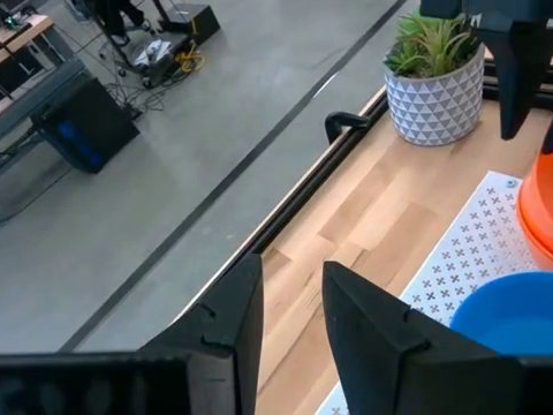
Input: Does the end effector have to travel left to line up with the white perforated board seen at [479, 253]?
Output: no
Input: Figure out whether the blue bowl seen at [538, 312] lies left or right of the hand.
Output: right
Input: which way in the cam pic up or down so the jaws face the blue bowl
Output: down
Input: Along the direction of approach, how far does the white perforated board lie ahead of the tips in inches? Leave out the unit.
Output: 7.4
Input: Along the approach axis only, how far from the fingertips to the blue bowl in inches? Leave out the unit.
Output: 4.5
